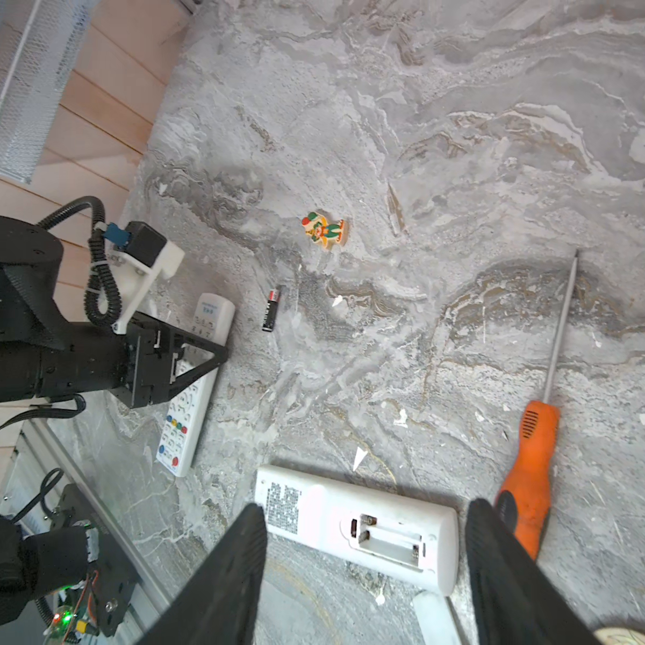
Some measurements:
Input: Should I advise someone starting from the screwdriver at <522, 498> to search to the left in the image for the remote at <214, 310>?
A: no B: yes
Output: B: yes
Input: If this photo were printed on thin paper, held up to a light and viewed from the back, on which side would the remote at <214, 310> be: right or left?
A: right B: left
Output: A: right
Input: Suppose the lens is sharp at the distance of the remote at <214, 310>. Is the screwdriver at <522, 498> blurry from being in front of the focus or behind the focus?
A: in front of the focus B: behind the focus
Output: A: in front of the focus
